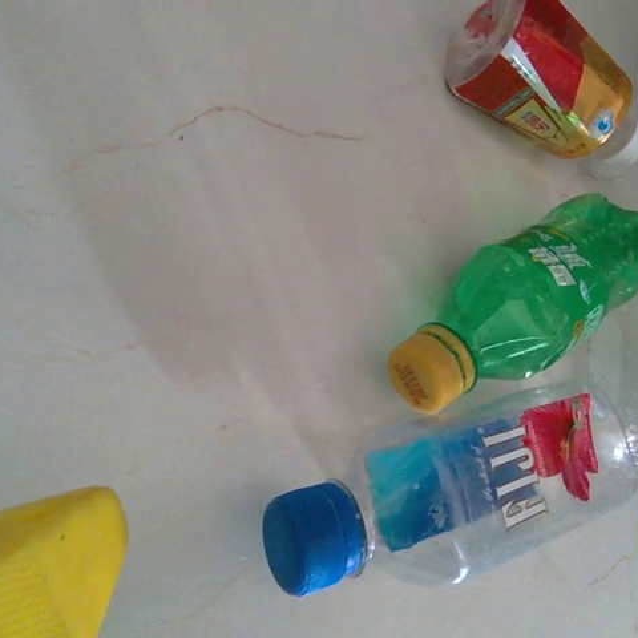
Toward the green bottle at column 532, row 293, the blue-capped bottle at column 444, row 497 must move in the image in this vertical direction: up.
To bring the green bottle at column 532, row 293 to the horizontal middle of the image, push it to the left.
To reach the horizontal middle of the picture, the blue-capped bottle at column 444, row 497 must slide left.
